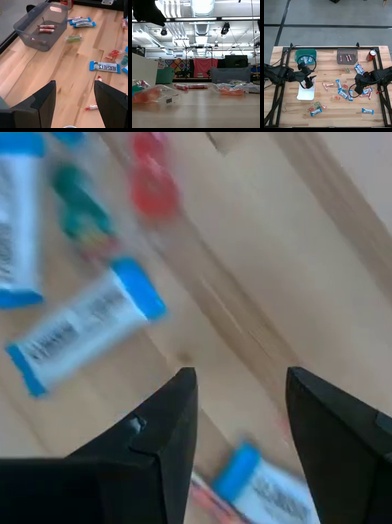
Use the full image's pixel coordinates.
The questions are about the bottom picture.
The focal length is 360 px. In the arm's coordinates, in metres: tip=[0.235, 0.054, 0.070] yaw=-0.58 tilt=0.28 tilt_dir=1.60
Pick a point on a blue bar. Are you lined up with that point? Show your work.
Blue bar: pixel (83, 328)
Where the gripper would land: (262, 341)
Offset right in the picture ≈ -0.093 m
Offset up in the picture ≈ 0.007 m
Picture right, in the arm's axes = (cos(yaw), sin(yaw)) = (cos(-0.58), sin(-0.58)) = (0.836, -0.548)
Picture up, in the arm's axes = (-sin(yaw), cos(yaw)) = (0.548, 0.836)
Move = offset right × picture right + offset up × picture up = -0.093 × (0.836, -0.548) + 0.007 × (0.548, 0.836) = (-0.074, 0.057) m
Target = tip + move = (0.235, 0.054) + (-0.074, 0.057) = (0.161, 0.111) m
Length of the move = √((-0.074)² + 0.057²) = 0.093 m
Lined up (within 0.02 m)? 0.093 ≥ 0.02, so no
